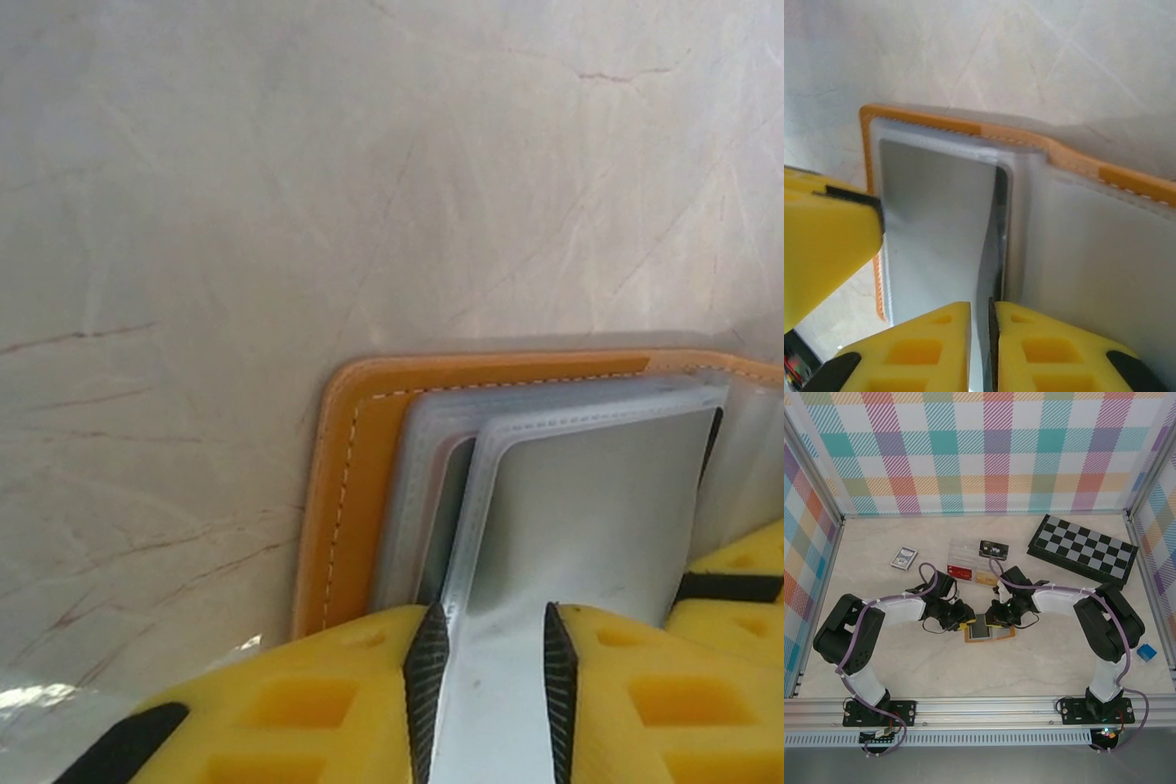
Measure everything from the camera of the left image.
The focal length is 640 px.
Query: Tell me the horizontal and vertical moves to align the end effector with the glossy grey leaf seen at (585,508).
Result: Right 1.5cm, then up 1.3cm.
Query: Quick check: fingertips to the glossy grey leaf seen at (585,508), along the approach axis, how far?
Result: 1.3cm.
